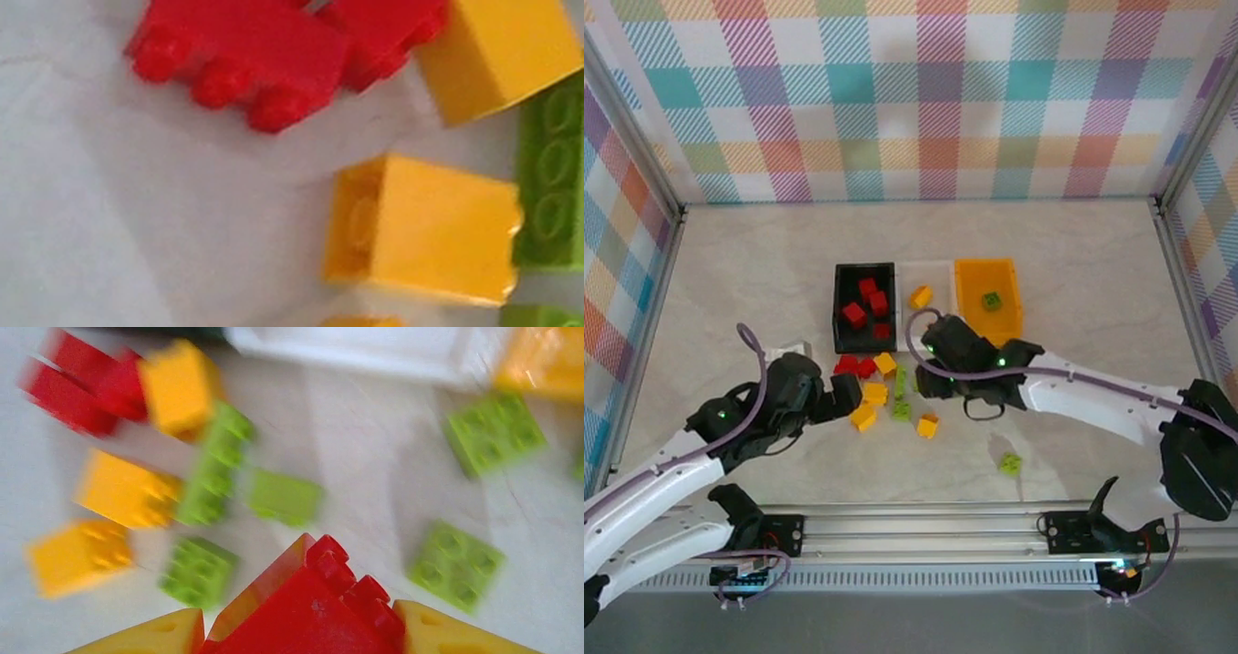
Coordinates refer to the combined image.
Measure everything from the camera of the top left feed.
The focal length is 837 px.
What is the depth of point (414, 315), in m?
0.235
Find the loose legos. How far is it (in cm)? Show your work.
Pixel: (421, 228)
Endpoints: (329, 212), (514, 243)
Size in the image = √((514 - 329)² + (243 - 212)²) = 188 px
True size ≈ 5.0 cm
Distance = focal length × true size / size in the image = 837 × 5.0 / 188 = 22.3 cm
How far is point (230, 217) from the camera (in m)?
0.218
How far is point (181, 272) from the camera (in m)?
0.211
